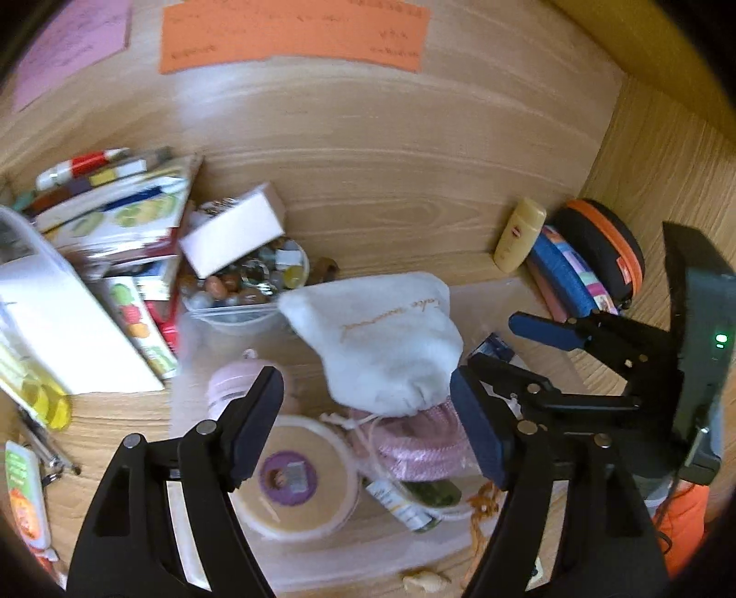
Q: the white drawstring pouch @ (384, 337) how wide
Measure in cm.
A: 7.7
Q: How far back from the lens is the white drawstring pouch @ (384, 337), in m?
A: 0.140
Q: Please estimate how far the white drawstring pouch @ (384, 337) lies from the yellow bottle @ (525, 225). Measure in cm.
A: 26.0
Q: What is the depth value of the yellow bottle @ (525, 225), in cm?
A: 29.5
